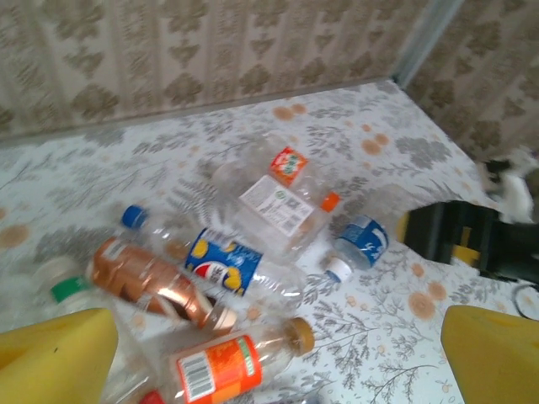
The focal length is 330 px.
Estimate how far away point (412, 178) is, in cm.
60.7
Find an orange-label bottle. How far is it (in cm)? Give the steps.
Position in the image: (221, 372)
Endpoints: (184, 386), (259, 358)
Size in the image = sqrt((259 - 184)**2 + (386 - 358)**2) = 80 px
True size ~ 7.3 cm
Distance = focal length * true size / size in the image = 330 * 7.3 / 80 = 30.1 cm
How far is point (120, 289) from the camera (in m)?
0.33
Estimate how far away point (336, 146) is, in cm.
60.9
